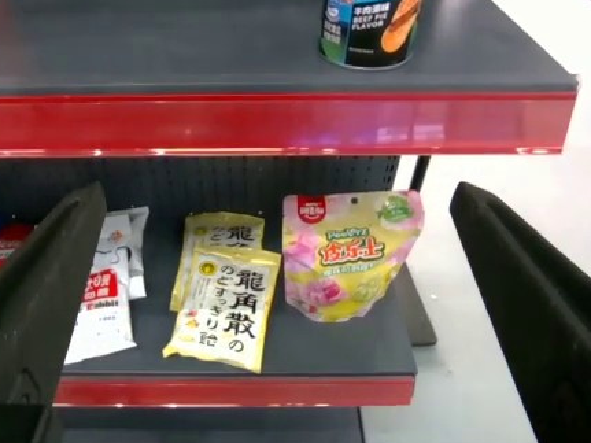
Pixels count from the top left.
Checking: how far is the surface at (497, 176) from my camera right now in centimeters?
176.8 centimetres
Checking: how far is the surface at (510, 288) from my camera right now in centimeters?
10.5 centimetres
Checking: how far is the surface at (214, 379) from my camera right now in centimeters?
58.6 centimetres
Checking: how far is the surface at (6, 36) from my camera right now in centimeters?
33.5 centimetres
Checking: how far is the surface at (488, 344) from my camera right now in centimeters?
129.4 centimetres
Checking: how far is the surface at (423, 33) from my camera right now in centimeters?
34.8 centimetres
